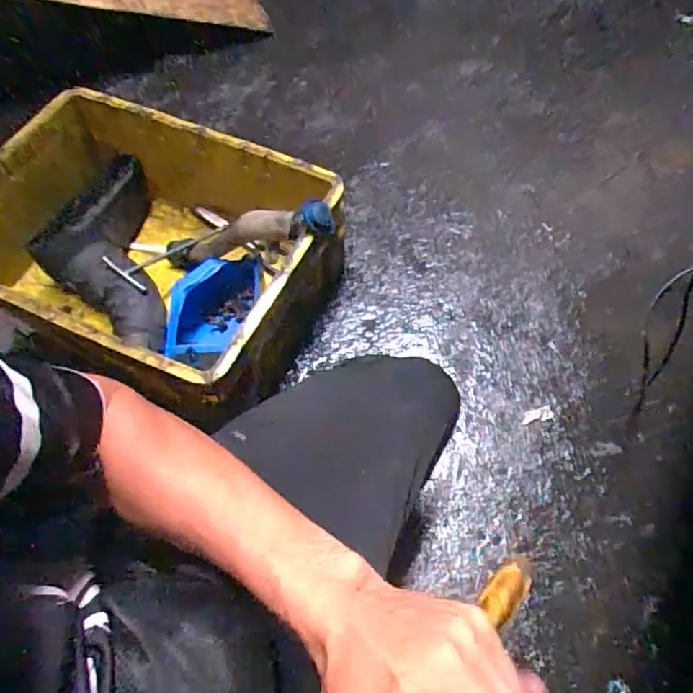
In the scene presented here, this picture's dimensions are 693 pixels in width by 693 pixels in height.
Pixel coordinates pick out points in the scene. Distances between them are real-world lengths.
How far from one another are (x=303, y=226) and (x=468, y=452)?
44.9cm

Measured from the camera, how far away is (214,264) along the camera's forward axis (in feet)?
3.277

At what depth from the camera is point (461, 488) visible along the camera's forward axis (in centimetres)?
87.2

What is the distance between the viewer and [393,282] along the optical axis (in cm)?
108.6

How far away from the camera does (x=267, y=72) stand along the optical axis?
1322 millimetres

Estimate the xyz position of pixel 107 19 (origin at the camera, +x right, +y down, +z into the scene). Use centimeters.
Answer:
(-50.3, -68.8, 118.4)

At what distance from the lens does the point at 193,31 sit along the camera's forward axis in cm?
125.7

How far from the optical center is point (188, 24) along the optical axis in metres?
1.239

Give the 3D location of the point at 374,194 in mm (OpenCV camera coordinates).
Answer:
(62, -338, 1255)

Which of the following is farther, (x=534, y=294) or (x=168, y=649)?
(x=534, y=294)

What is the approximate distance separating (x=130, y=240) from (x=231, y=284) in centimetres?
25.5

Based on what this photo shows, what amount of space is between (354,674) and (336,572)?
0.067 m

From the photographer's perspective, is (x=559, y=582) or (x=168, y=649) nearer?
(x=168, y=649)

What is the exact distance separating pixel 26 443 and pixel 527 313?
895 millimetres

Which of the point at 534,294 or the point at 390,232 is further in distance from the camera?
the point at 390,232

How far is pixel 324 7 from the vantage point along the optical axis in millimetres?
1208

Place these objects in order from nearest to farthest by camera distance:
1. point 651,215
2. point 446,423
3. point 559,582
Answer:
1. point 446,423
2. point 559,582
3. point 651,215

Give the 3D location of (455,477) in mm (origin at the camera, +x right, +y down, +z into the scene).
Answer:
(171, 206, 880)

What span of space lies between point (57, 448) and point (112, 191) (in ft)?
2.524

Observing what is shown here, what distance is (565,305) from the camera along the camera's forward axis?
1.064 m

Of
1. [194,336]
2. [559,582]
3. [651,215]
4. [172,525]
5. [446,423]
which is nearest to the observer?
[172,525]

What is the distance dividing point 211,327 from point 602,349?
0.701 metres

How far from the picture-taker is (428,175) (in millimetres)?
1236
